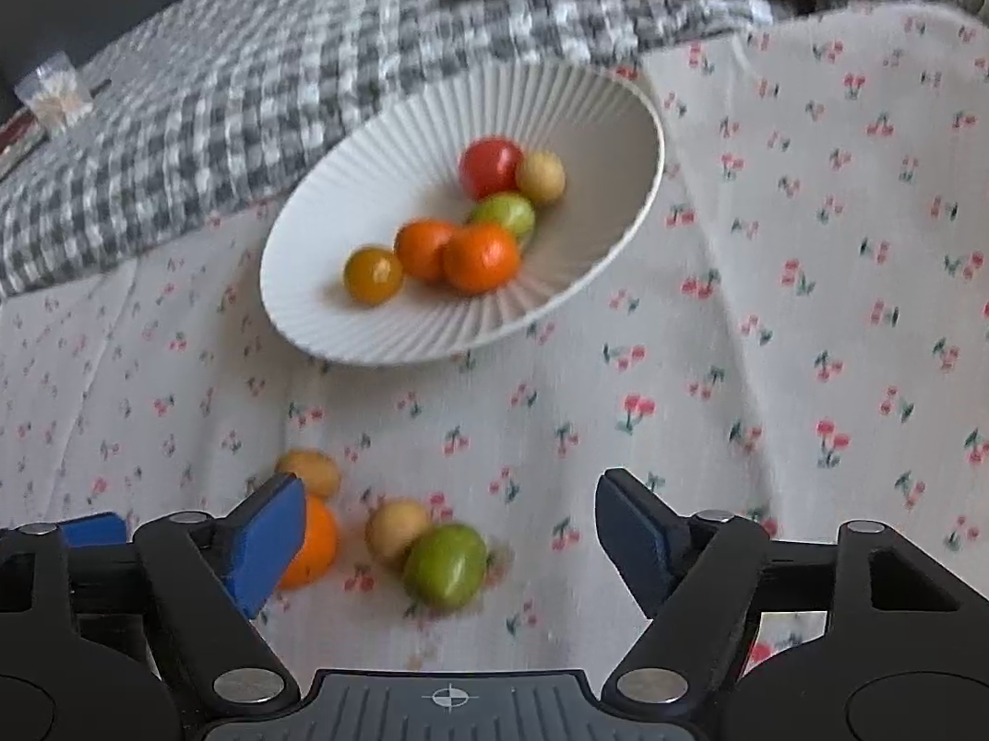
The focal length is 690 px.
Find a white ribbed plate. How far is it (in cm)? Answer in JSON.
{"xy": [392, 174], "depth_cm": 40.1}
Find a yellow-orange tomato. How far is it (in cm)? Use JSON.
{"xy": [479, 258], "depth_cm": 30.2}
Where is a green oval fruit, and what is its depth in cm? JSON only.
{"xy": [443, 574], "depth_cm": 22.9}
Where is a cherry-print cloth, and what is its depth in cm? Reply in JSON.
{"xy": [889, 295], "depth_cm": 24.0}
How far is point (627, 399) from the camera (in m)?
0.267
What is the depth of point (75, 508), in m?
0.362
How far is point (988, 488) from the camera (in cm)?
17.6
